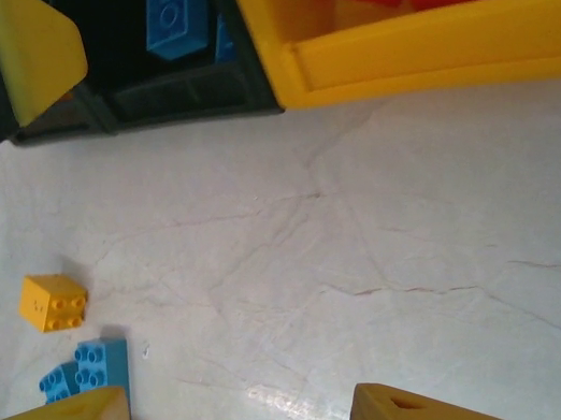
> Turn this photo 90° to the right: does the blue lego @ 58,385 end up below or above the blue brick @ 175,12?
above
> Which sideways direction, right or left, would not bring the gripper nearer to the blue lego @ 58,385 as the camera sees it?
right
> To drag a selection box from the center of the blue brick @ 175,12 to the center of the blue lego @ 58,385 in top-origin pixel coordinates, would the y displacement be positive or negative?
positive
